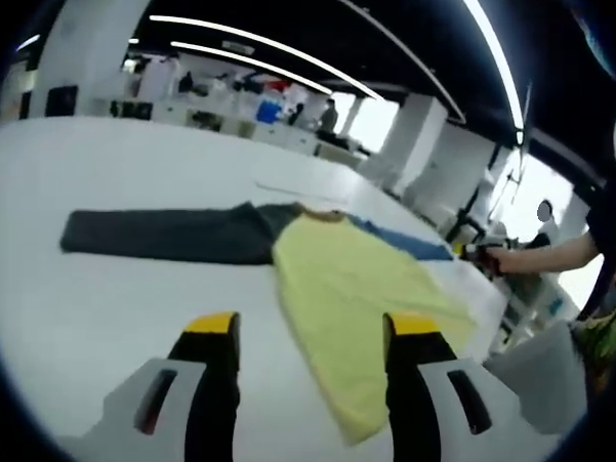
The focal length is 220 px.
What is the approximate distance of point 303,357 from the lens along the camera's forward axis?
18.8 centimetres

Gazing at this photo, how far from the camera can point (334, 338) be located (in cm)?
21.9

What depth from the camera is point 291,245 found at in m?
0.343

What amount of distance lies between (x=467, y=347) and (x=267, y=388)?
13.30 inches

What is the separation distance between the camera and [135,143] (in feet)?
1.498

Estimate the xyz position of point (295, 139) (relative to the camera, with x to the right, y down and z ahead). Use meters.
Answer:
(-0.145, -1.061, 2.382)

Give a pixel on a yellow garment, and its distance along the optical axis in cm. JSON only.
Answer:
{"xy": [358, 290], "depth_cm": 30.8}

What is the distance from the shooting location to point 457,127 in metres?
3.760

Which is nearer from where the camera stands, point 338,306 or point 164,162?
point 338,306

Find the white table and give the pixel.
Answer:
(96, 321)

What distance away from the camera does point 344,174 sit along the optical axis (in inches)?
42.58

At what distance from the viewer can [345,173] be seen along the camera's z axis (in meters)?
1.113

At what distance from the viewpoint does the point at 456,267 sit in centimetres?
56.6

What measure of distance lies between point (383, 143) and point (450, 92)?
1921mm

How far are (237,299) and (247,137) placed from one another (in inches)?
97.51

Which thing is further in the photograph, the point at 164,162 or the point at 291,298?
the point at 164,162

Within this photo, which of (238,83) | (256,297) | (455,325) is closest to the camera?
(256,297)

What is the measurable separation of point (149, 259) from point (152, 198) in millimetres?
154

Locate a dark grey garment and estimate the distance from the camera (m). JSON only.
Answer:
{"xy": [168, 234], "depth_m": 0.252}

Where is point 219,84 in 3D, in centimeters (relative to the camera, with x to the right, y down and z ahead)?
(-221.4, -361.7, 419.1)
